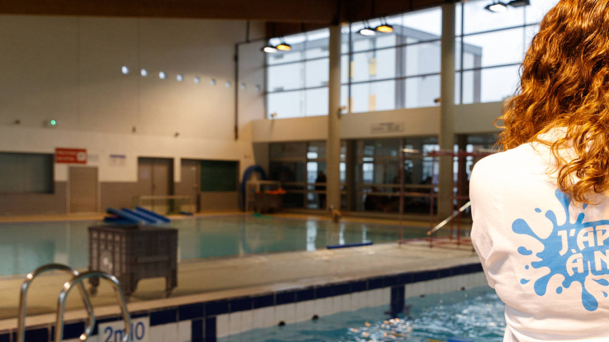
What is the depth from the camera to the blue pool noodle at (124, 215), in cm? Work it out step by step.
Opposite edges: (103, 217), (141, 220)
Real span across the view ≈ 34.3 cm
Apparent span = √((141 − 103)² + (220 − 217)²) = 38 px
Focal length ≈ 610 px
Depth = focal length × real span ÷ apparent span = 610 × 34.3 ÷ 38 = 550.6 cm
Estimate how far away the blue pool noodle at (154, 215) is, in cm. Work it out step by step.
Opposite edges: (133, 209), (169, 222)
Real span across the view ≈ 36.3 cm
Apparent span = √((169 − 133)² + (222 − 209)²) = 38 px
Depth = focal length × real span ÷ apparent span = 610 × 36.3 ÷ 38 = 582.7 cm
